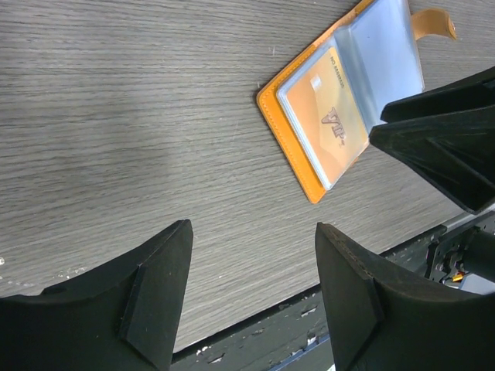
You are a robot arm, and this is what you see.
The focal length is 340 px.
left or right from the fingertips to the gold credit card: right
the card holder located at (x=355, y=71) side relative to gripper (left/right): right
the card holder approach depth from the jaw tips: 6 inches
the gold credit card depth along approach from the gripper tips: 4 inches
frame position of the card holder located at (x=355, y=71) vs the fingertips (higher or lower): higher
